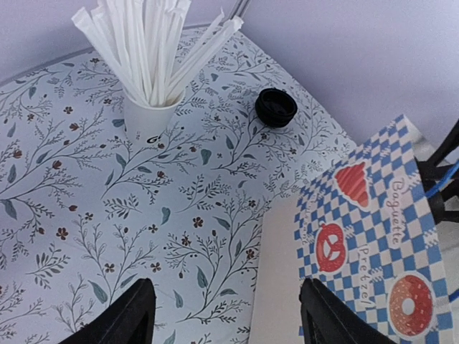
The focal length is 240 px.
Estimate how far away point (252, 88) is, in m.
0.58
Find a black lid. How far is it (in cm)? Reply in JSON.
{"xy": [276, 107], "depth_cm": 52.4}
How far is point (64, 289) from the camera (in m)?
0.23
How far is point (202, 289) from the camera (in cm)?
30.9
